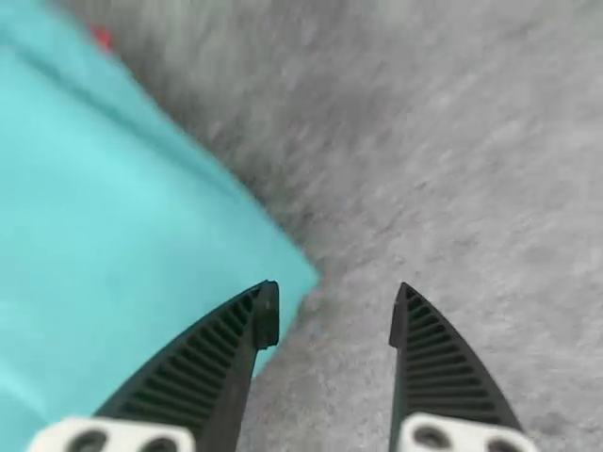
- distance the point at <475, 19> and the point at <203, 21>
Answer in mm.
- 126 millimetres
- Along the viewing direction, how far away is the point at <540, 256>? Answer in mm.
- 206 millimetres
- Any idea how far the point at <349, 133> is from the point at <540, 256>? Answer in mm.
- 110 millimetres
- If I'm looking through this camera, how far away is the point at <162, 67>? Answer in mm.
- 196 millimetres
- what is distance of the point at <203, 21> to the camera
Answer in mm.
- 195 millimetres
